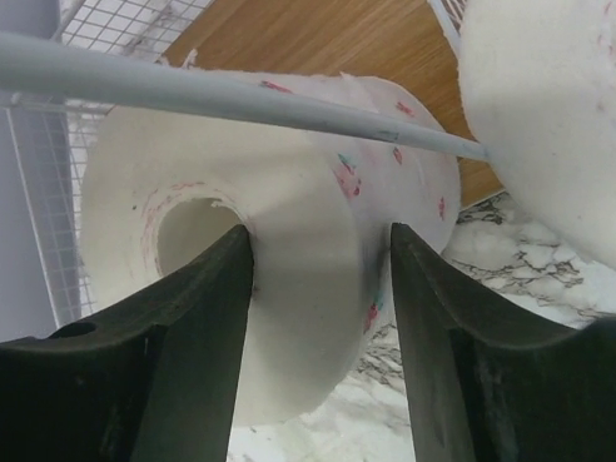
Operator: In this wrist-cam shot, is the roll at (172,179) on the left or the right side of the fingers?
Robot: I'm going with left.
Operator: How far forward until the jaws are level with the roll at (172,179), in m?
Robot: 0.006m from the fingertips.
